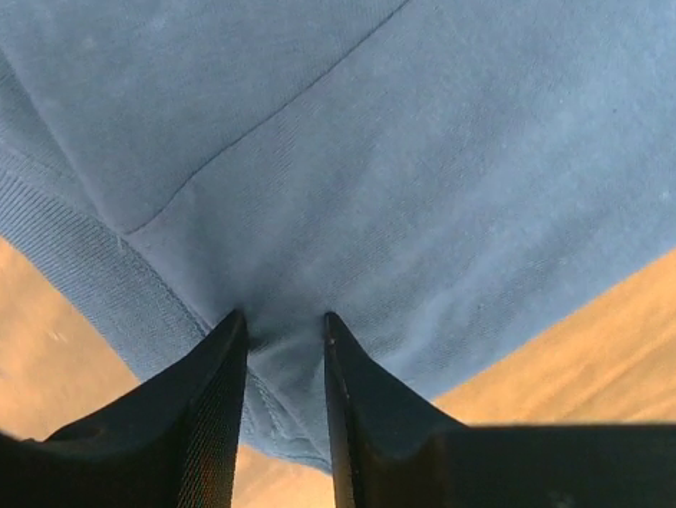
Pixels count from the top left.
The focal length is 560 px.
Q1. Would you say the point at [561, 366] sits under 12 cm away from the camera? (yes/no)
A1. No

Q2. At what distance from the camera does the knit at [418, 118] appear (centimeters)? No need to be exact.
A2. I'd say 12 cm.

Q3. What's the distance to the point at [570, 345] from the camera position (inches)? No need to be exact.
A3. Estimated at 7 in.

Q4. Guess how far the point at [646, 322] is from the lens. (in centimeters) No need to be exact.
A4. About 16 cm.

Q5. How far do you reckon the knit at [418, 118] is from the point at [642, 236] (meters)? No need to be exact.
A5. Approximately 0.07 m.

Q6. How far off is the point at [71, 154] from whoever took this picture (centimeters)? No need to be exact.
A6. I'd estimate 12 cm.

